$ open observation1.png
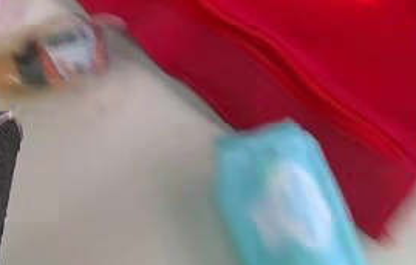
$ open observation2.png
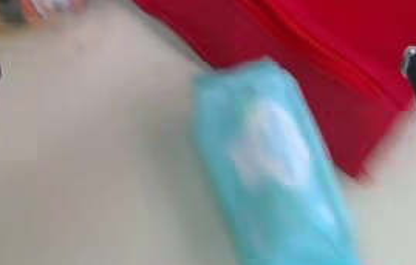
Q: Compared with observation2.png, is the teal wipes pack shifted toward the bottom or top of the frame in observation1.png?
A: Bottom.
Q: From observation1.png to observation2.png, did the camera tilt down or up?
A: Down.
